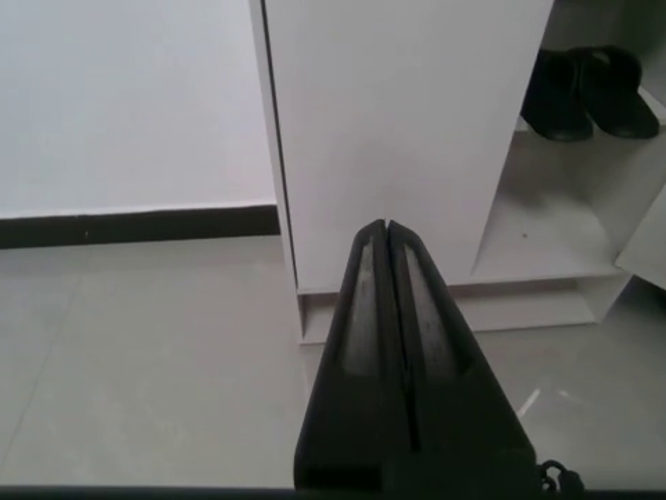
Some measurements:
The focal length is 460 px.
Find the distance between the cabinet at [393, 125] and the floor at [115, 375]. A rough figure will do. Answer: Approximately 20 inches.
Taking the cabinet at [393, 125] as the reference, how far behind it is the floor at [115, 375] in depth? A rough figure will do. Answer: Something like 9 inches.
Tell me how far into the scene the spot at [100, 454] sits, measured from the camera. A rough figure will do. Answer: It's roughly 22 inches from the lens.
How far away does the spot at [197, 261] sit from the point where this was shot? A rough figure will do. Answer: 30 inches.
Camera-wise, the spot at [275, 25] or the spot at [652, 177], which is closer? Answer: Looks like the spot at [275, 25].
